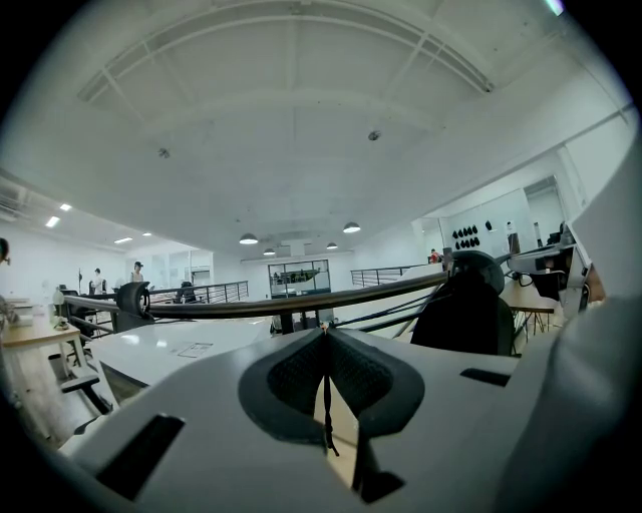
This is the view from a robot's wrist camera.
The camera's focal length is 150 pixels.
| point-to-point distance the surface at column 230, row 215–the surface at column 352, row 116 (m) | 3.88 |
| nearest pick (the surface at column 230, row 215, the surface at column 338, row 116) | surface at column 338, row 116 |
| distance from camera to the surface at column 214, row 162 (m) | 2.19 |
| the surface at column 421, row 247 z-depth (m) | 3.66 |
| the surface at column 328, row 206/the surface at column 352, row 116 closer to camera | surface at column 352, row 116 |
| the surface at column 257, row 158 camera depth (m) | 2.44 |
